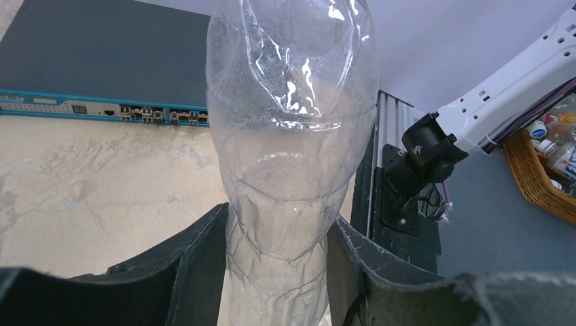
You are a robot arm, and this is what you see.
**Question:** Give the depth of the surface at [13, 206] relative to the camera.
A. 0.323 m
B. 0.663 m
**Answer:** A

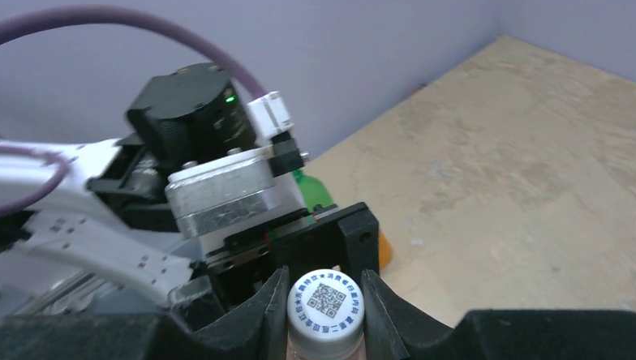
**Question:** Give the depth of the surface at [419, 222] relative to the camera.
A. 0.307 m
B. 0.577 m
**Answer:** B

